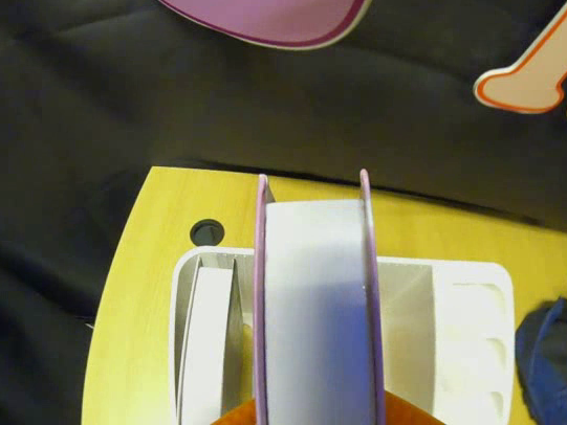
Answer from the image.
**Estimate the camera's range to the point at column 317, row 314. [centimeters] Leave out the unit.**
9.8

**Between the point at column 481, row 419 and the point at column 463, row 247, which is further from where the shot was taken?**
point at column 463, row 247

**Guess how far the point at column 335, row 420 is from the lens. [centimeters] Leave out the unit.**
7.8

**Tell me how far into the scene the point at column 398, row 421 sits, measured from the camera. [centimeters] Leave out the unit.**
8.9

